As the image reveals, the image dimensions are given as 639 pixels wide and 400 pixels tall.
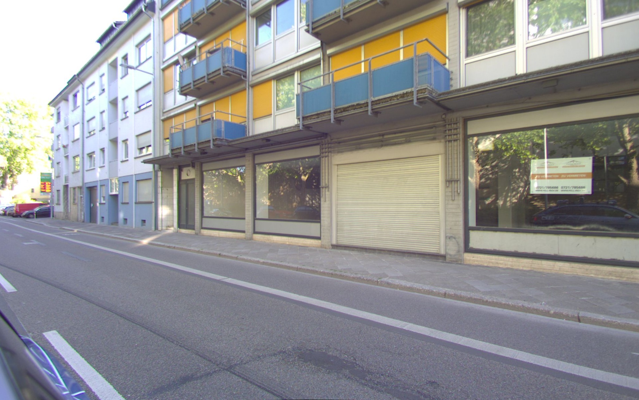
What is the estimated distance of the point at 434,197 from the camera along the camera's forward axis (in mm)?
8338

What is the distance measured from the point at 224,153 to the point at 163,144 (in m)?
6.32

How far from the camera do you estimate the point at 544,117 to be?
6.82 m

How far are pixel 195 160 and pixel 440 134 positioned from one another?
1176 centimetres

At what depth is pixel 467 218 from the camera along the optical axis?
7827 mm

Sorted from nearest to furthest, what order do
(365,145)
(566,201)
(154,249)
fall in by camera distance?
(365,145) < (154,249) < (566,201)

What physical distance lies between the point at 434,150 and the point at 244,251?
6.37m

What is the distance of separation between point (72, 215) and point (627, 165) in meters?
40.3

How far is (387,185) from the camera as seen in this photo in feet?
30.3

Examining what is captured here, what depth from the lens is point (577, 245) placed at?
6.47 metres

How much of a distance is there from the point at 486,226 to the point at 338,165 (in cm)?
451

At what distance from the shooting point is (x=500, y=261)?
24.0ft

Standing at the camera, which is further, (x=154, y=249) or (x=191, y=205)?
(x=191, y=205)

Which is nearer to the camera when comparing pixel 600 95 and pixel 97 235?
pixel 600 95

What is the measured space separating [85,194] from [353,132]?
28400mm

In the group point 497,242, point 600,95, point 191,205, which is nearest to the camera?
point 600,95

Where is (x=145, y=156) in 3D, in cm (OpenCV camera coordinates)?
(-1009, -244, 1980)

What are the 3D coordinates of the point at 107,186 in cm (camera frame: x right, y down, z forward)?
(-1544, -88, 2474)

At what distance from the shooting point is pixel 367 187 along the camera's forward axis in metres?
9.66

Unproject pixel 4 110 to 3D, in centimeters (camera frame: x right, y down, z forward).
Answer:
(-6911, -1920, 7402)

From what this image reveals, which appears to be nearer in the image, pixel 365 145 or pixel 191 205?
pixel 365 145

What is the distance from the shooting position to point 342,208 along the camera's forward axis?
1025cm

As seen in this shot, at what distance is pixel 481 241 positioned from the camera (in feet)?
24.9
